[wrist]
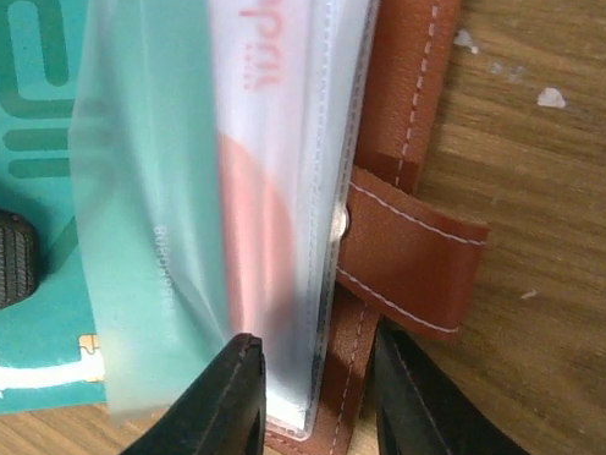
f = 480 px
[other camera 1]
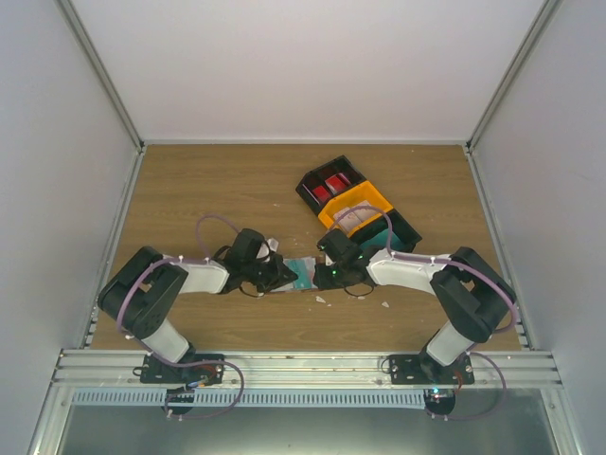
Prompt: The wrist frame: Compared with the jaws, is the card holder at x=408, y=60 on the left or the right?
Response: right

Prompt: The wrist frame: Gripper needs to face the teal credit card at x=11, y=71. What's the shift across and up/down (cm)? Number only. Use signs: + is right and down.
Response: (-5.8, -5.3)

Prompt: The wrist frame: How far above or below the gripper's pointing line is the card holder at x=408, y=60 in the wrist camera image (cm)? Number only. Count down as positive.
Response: -5.6

